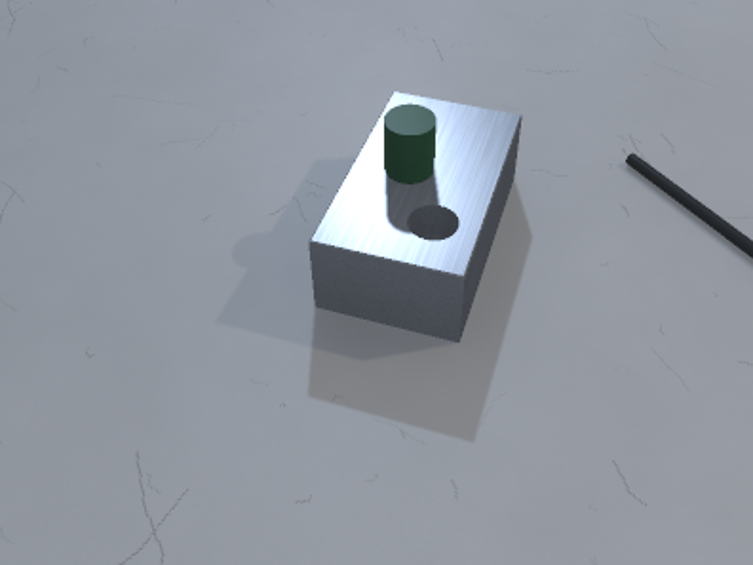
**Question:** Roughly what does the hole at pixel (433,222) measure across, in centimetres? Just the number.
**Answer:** 1.5

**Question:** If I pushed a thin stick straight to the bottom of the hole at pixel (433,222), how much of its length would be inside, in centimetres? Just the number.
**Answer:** 1.2

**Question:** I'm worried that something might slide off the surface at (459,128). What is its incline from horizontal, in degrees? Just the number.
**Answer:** 0

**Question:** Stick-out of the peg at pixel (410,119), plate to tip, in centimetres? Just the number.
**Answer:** 1.9

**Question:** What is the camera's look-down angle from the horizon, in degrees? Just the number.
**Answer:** 48

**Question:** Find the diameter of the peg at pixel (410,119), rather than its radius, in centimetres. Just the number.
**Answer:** 1.6

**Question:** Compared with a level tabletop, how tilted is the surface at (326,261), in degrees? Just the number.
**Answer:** 90

